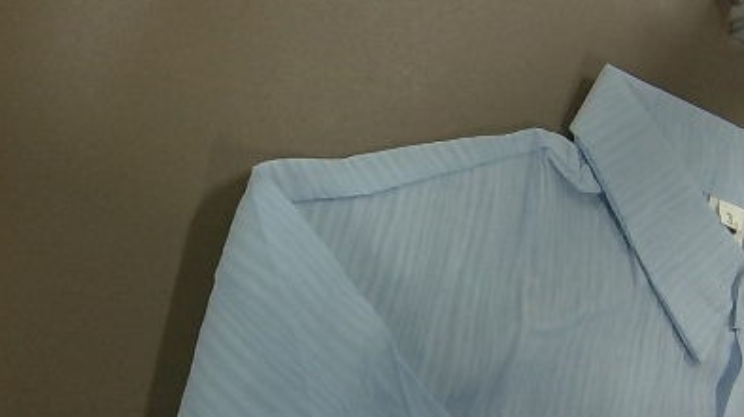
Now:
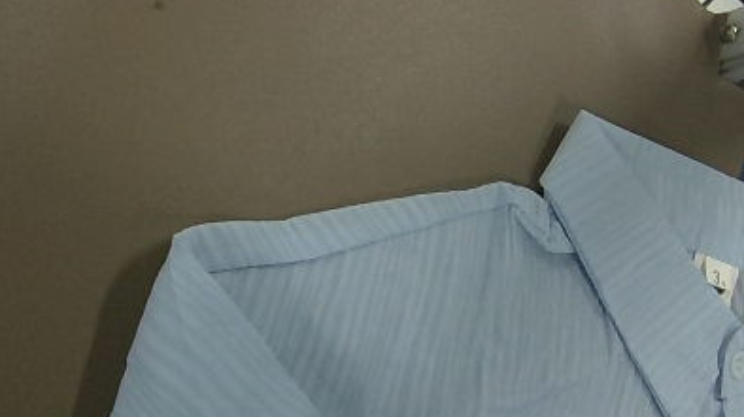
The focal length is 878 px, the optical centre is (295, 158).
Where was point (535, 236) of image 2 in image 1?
[566, 177]
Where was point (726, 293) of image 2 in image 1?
[738, 233]
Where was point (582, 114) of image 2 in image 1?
[607, 67]
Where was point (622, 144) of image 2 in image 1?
[643, 95]
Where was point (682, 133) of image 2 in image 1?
[696, 87]
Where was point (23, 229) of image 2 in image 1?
[119, 161]
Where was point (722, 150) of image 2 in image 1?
[733, 103]
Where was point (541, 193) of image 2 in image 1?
[570, 138]
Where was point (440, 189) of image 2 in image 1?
[482, 133]
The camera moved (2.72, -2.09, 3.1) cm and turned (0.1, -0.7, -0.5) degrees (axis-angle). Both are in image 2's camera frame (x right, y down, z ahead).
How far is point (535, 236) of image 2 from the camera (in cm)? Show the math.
In image 1: (566, 177)
Lens distortion: small
Corrected for the turn = (566, 177) rotated by (-0.1, 0.7, 0.5) degrees = (578, 181)
Disparity in y = 181 - 236 = -55 px
Pixels from centre = 181 - 158 = 23 px
Depth = (focal length × move down - pixels from centre × move ahead) / disparity = (878 × (-2.09) - 23 × 3.1) / (-55) = (-1835.02 - 71.3) / (-55) = -1906.32 / (-55) = 34.7 cm
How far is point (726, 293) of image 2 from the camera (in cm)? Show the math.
In image 1: (738, 233)
Lens distortion: small
Corrected for the turn = (738, 233) rotated by (-0.1, 0.7, 0.5) degrees = (751, 239)
Disparity in y = 239 - 293 = -54 px
Pixels from centre = 239 - 158 = 81 px
Depth = (focal length × move down - pixels from centre × move ahead) / disparity = (878 × (-2.09) - 81 × 3.1) / (-54) = (-1835.02 - 251.1) / (-54) = -2086.12 / (-54) = 38.6 cm
